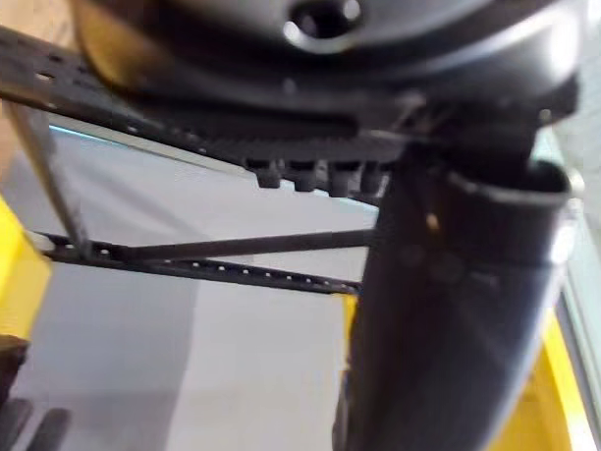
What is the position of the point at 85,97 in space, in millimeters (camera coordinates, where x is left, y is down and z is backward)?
(157, -93, -230)

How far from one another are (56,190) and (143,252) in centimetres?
26.2

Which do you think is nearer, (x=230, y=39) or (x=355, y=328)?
(x=230, y=39)

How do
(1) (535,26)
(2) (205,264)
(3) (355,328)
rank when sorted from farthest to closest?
1. (2) (205,264)
2. (3) (355,328)
3. (1) (535,26)

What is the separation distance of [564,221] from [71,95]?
0.952ft

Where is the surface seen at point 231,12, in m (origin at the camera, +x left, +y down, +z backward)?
(0.009, -0.028, -0.041)

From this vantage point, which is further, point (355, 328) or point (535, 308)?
point (355, 328)

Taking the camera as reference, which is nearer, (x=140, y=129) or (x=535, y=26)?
(x=535, y=26)

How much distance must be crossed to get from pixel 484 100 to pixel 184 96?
47 millimetres

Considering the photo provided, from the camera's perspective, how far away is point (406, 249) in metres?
0.055

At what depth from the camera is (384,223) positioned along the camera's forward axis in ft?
0.197

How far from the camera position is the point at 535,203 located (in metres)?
0.043

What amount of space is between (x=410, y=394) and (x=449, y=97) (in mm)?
56

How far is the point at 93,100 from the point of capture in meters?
0.232

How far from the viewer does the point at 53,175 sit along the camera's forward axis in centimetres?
34.3

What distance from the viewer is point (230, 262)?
2.372ft

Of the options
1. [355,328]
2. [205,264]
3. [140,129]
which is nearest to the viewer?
[355,328]

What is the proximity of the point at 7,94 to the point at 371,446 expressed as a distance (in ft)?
1.018

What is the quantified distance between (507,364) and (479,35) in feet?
0.176

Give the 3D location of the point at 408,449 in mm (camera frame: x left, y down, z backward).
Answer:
(-24, 50, -61)

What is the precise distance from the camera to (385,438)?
63mm

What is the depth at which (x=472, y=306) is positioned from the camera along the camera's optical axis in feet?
0.162

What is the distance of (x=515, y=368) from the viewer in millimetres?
50
